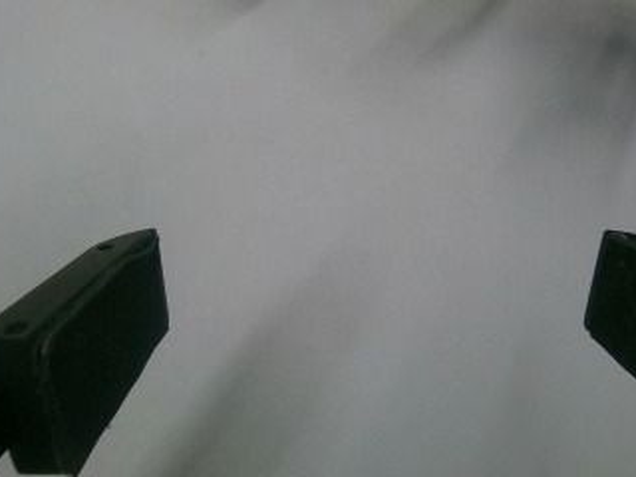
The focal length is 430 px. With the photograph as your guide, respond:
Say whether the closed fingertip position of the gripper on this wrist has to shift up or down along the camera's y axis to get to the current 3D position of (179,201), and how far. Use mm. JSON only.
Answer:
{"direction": "up", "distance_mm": 21}

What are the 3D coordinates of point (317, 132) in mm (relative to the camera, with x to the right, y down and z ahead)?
(0, -50, 203)

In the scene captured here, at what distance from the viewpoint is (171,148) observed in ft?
0.601

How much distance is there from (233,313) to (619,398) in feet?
0.494

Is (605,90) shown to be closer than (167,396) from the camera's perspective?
No

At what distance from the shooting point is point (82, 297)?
67 millimetres

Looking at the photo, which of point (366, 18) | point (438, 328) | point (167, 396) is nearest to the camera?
point (167, 396)

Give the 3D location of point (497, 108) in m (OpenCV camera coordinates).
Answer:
(0.101, -0.073, 0.239)

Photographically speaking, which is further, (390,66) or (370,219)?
(390,66)

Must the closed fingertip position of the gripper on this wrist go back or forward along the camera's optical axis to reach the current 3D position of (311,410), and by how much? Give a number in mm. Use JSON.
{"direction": "forward", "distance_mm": 28}

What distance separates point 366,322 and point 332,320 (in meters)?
0.013

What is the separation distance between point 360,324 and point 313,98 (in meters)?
0.117

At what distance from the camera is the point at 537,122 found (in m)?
0.239

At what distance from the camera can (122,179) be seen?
17.1cm

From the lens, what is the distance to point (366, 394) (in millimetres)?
146

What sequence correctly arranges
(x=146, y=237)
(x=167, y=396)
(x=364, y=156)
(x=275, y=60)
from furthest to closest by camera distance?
(x=275, y=60)
(x=364, y=156)
(x=167, y=396)
(x=146, y=237)

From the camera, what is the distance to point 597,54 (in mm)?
288

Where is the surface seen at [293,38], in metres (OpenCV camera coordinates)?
(-0.013, -0.109, 0.235)

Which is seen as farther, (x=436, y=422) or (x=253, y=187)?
(x=253, y=187)

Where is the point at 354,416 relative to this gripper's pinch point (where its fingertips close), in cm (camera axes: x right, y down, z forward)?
(-0.1, 5.3, 3.0)

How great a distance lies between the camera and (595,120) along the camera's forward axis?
0.250 metres

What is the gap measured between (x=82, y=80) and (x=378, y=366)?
0.176 m

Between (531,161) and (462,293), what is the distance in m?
0.094

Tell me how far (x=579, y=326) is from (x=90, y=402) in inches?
7.11

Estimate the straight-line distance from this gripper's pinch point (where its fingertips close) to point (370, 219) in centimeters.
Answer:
7.3

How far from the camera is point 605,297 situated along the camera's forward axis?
87 millimetres

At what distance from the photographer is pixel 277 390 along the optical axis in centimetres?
14.2
